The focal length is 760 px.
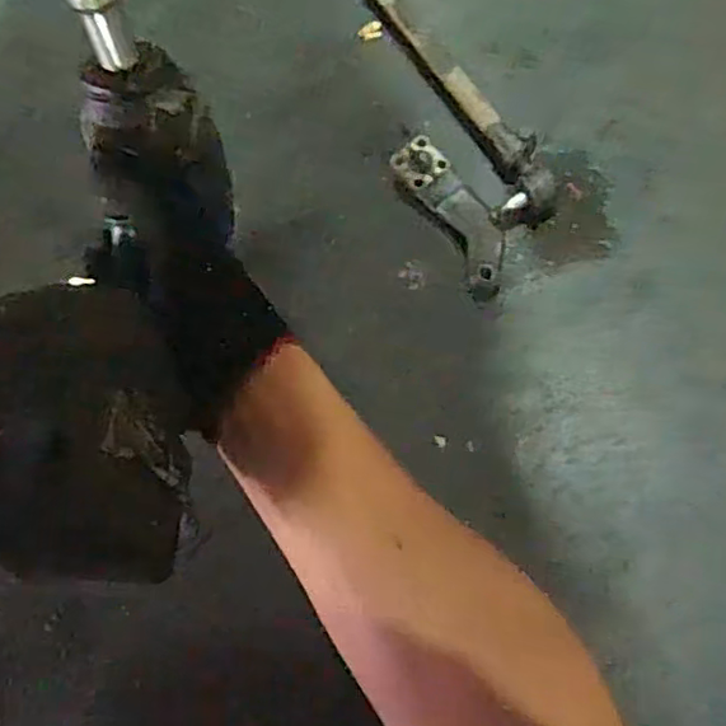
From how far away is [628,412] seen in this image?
29.92 inches

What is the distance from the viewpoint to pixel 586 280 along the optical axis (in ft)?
2.685

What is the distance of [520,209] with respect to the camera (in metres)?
0.838

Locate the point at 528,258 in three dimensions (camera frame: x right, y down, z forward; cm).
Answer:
(18.3, -10.9, 83.3)

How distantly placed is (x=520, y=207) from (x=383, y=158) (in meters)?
0.176

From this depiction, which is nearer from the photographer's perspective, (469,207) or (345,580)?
(345,580)

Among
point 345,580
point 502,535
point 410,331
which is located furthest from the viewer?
point 410,331

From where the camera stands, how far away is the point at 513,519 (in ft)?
2.446

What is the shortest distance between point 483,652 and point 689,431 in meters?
0.540

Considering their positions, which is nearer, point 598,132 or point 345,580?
point 345,580

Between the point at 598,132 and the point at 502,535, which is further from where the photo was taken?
the point at 598,132

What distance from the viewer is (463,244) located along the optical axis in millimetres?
841

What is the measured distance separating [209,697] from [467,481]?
33.0 centimetres

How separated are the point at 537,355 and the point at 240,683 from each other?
1.471 ft

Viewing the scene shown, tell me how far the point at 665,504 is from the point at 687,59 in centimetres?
56.5

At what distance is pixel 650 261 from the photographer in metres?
0.846

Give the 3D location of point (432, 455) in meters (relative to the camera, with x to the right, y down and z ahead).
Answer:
(0.077, 0.100, 0.789)

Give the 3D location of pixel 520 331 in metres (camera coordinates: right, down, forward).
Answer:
(0.173, -0.030, 0.817)

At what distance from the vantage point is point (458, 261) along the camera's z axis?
0.840 m

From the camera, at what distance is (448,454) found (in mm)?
778

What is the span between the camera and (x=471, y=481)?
0.767 metres

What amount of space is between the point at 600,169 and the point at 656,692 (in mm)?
569

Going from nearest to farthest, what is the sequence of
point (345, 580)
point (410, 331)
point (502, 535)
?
point (345, 580) < point (502, 535) < point (410, 331)
